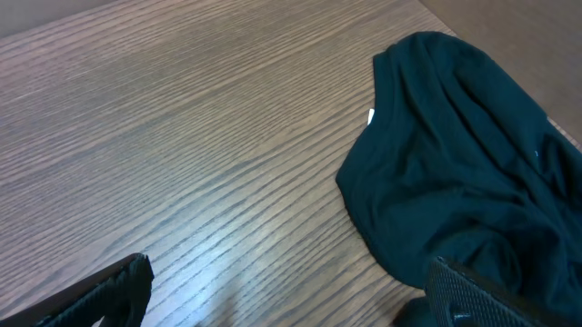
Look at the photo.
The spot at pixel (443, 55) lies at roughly 13.6 inches from the camera.
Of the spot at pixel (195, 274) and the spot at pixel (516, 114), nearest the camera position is the spot at pixel (195, 274).
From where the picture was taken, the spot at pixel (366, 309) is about 9.4 inches away.
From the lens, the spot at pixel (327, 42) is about 14.2 inches away.
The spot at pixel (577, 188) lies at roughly 11.1 inches from the camera.
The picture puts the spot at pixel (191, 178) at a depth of 10.5 inches.
